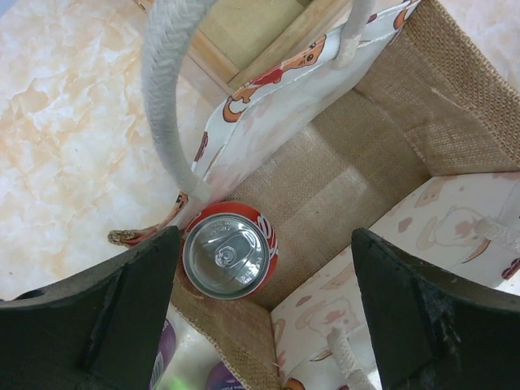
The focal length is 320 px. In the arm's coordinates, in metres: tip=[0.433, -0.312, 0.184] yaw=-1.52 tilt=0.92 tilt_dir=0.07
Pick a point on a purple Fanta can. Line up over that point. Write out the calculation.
Purple Fanta can: pixel (223, 375)
Spot straight below the gripper: (269, 230)
Gap right in the image ≈ -0.046 m
Gap up in the image ≈ -0.135 m
Image right, in the arm's axes = (cos(yaw), sin(yaw)) = (cos(-1.52), sin(-1.52)) = (0.051, -0.999)
Image up, in the arm's axes = (-sin(yaw), cos(yaw)) = (0.999, 0.051)
Move = gap right × image right + gap up × image up = -0.046 × (0.051, -0.999) + (-0.135) × (0.999, 0.051) = (-0.137, 0.039) m
Goal = tip + move = (0.433, -0.312) + (-0.137, 0.039) = (0.296, -0.273) m
Length of the move = √((-0.137)² + 0.039²) = 0.142 m
Lined up before moving (within 0.02 m)? 0.142 ≥ 0.02, so no
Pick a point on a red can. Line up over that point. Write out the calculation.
Red can: pixel (230, 252)
Spot straight below the gripper: (269, 230)
Gap right in the image ≈ -0.024 m
Gap up in the image ≈ -0.013 m
Image right, in the arm's axes = (cos(yaw), sin(yaw)) = (cos(-1.52), sin(-1.52)) = (0.051, -0.999)
Image up, in the arm's axes = (-sin(yaw), cos(yaw)) = (0.999, 0.051)
Move = gap right × image right + gap up × image up = -0.024 × (0.051, -0.999) + (-0.013) × (0.999, 0.051) = (-0.014, 0.023) m
Goal = tip + move = (0.433, -0.312) + (-0.014, 0.023) = (0.419, -0.289) m
Length of the move = √((-0.014)² + 0.023²) = 0.027 m
Lined up before moving (within 0.02 m)? 0.027 ≥ 0.02, so no
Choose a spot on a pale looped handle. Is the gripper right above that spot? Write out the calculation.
Pale looped handle: pixel (356, 378)
Spot straight below the gripper: (269, 230)
Gap right in the image ≈ 0.045 m
Gap up in the image ≈ -0.075 m
Image right, in the arm's axes = (cos(yaw), sin(yaw)) = (cos(-1.52), sin(-1.52)) = (0.051, -0.999)
Image up, in the arm's axes = (-sin(yaw), cos(yaw)) = (0.999, 0.051)
Move = gap right × image right + gap up × image up = 0.045 × (0.051, -0.999) + (-0.075) × (0.999, 0.051) = (-0.073, -0.049) m
Goal = tip + move = (0.433, -0.312) + (-0.073, -0.049) = (0.360, -0.361) m
Length of the move = √((-0.073)² + (-0.049)²) = 0.088 m
Lined up (within 0.02 m)? 0.088 ≥ 0.02, so no
